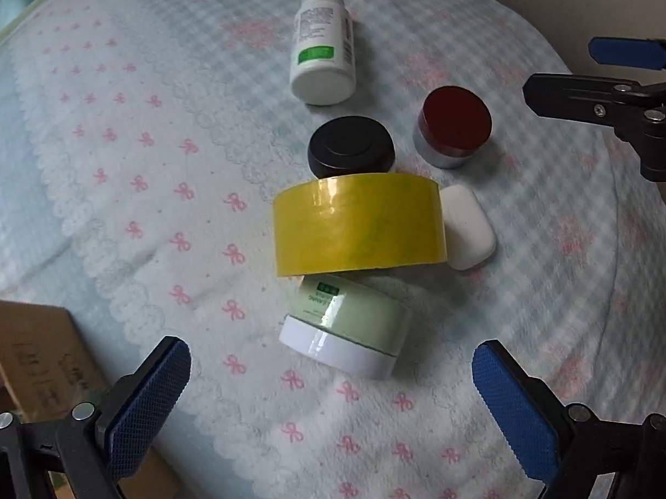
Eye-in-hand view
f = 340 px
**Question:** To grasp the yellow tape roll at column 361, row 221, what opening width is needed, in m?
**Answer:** Approx. 0.041 meters.

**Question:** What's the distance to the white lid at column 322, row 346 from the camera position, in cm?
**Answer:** Approx. 16.0 centimeters.

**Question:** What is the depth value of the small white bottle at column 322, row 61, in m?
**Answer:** Approx. 0.207 meters.

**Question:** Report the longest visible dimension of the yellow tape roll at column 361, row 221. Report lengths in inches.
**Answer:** Approx. 3.3 inches.

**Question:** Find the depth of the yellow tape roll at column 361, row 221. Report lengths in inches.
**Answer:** Approx. 5.7 inches.

